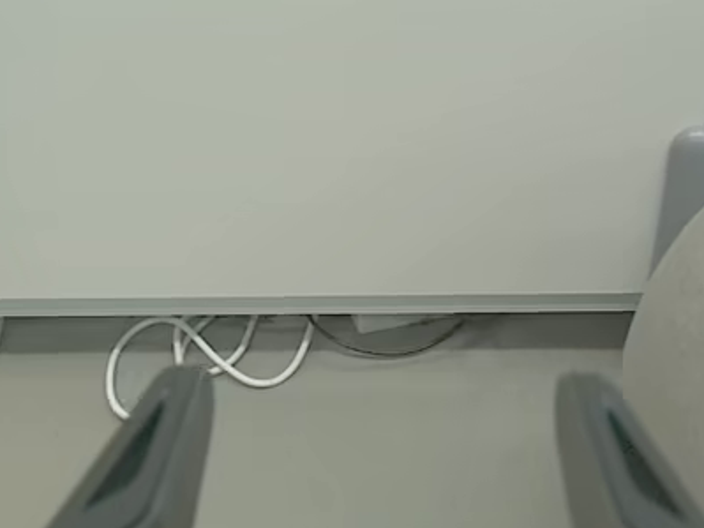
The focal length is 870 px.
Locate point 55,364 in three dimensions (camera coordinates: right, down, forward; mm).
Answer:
(-298, 102, 875)

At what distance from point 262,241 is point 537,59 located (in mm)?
281

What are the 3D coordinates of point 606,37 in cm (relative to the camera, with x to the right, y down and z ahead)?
(19.0, -16.9, 65.7)

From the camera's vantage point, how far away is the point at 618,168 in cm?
71.3

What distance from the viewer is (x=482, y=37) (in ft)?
2.181

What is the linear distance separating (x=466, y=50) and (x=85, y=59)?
0.296 metres

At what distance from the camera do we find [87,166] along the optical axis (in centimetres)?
75.1

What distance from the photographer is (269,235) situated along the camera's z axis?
77.4cm

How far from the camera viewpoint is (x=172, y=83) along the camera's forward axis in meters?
0.706

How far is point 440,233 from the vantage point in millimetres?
760

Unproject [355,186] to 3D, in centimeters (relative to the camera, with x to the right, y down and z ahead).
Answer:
(0.3, -6.5, 74.2)

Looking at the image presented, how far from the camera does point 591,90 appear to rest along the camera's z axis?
681 millimetres

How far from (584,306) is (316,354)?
26.5 cm

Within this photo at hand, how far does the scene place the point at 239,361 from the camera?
853 mm

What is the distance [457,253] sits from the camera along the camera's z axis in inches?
30.27

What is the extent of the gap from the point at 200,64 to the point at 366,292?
24.6 centimetres
